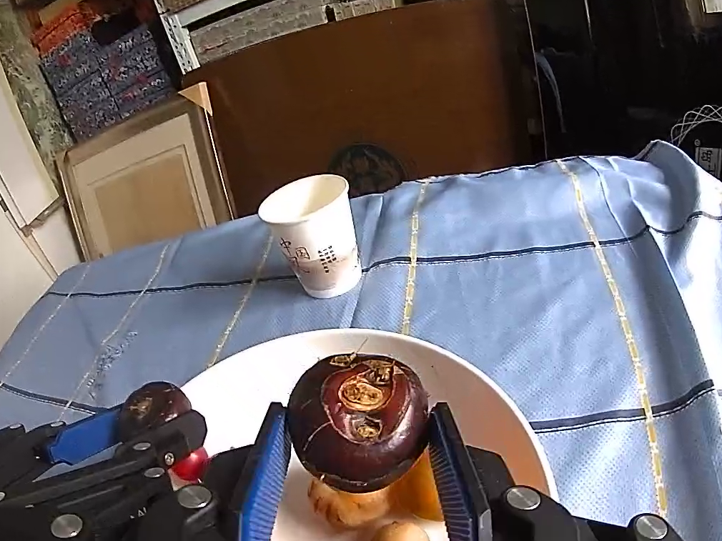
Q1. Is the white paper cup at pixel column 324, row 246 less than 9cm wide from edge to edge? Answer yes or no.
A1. Yes

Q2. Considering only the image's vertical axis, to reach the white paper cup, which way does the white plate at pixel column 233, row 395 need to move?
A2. Up

